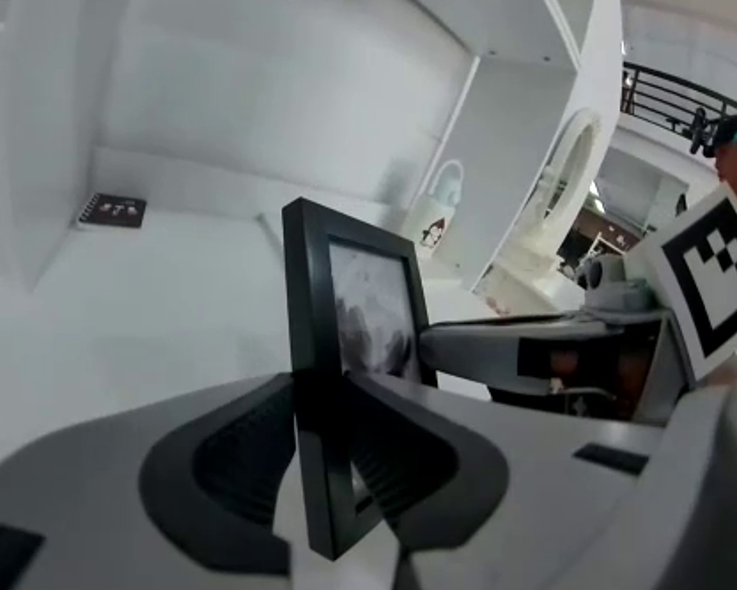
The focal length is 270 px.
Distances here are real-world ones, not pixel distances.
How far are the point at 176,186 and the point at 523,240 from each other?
1242mm

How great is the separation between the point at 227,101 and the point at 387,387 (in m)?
0.44

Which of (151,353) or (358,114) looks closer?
(151,353)

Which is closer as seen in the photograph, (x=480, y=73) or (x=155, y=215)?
(x=155, y=215)

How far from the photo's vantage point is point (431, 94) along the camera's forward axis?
50.7cm

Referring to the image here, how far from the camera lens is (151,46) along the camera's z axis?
189 mm

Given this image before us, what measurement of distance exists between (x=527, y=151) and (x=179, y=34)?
25.23 inches

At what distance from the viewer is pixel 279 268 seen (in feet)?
1.13

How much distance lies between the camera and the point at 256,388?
8.8 cm

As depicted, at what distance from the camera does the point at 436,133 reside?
1.928 ft

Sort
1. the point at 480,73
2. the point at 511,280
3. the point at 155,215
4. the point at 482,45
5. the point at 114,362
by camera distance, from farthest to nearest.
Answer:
the point at 511,280
the point at 480,73
the point at 482,45
the point at 155,215
the point at 114,362

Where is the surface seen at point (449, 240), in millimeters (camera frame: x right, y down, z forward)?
(189, -123, 614)

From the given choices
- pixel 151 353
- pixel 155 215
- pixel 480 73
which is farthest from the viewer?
pixel 480 73

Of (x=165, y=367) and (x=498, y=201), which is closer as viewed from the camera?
(x=165, y=367)

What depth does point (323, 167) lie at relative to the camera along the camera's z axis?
18.79 inches

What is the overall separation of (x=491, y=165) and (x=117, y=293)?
0.66 meters

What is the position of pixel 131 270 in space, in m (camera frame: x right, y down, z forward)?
(-0.242, -0.017, 0.209)

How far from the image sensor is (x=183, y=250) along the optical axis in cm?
27.3

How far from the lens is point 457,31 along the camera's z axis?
398mm

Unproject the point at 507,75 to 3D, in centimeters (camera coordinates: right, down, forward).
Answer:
(33.2, -45.5, 45.1)

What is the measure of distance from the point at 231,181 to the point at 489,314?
1.811ft

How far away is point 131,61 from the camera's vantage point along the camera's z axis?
18.5 centimetres

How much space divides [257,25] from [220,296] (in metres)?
0.41
